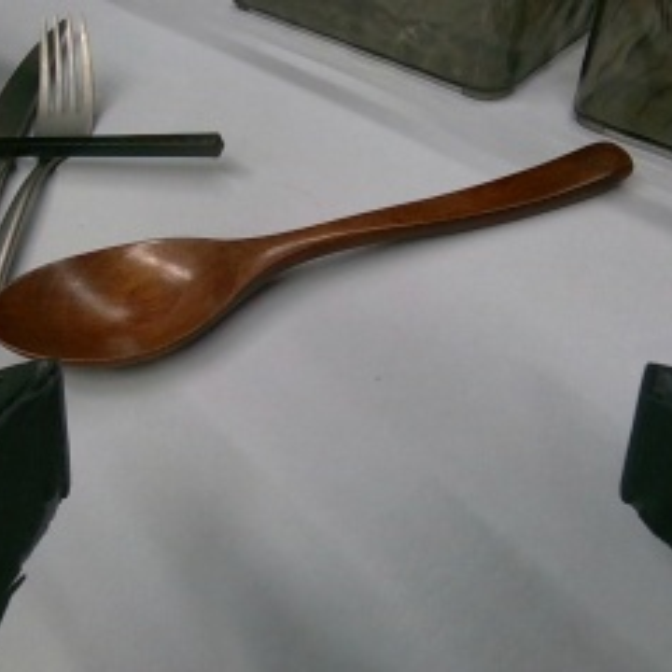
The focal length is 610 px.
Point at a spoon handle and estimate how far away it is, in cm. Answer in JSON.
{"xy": [586, 172], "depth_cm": 17.1}
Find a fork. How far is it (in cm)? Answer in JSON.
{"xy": [65, 65], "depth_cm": 26.1}
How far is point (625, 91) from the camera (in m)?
0.178
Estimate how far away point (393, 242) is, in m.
0.172
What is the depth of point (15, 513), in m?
0.070
